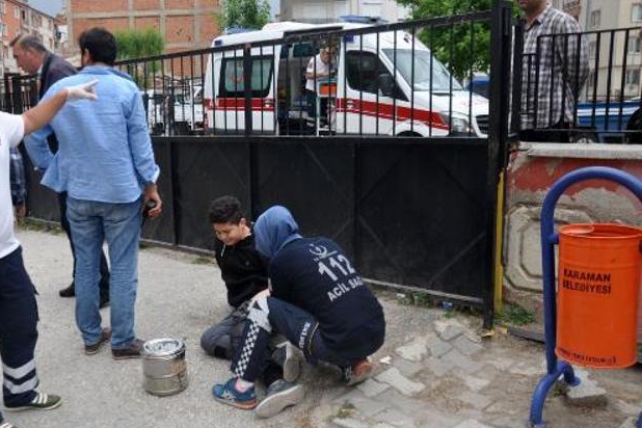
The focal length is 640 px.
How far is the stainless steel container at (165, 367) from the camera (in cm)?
357.0
